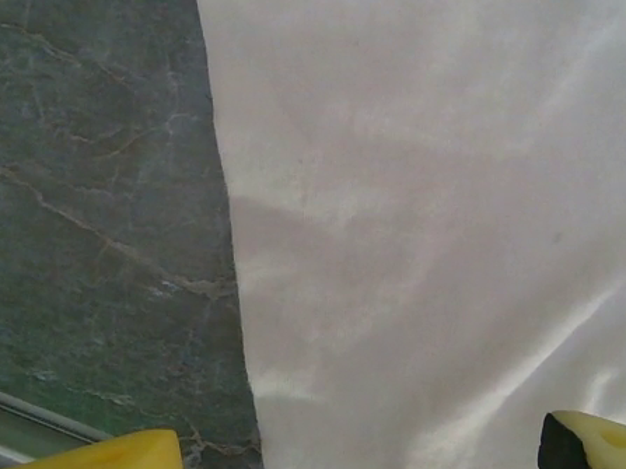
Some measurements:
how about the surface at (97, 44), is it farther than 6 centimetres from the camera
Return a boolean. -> True
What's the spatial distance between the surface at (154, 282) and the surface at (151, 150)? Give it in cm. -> 3.5 centimetres
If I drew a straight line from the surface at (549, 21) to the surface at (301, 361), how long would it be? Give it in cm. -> 10.8 centimetres
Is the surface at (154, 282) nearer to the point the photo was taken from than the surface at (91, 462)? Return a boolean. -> False
